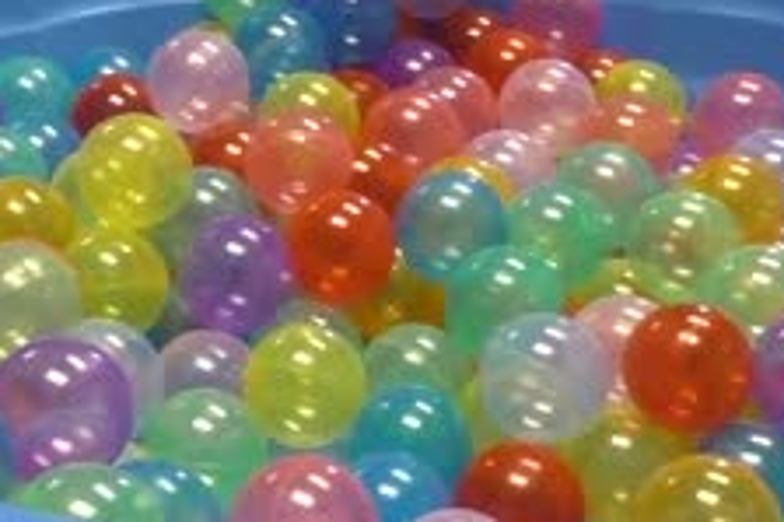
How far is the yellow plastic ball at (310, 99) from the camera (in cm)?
169.0
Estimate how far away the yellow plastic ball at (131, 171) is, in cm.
149.9
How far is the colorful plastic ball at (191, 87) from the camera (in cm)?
167.0
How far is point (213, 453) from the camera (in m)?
1.178
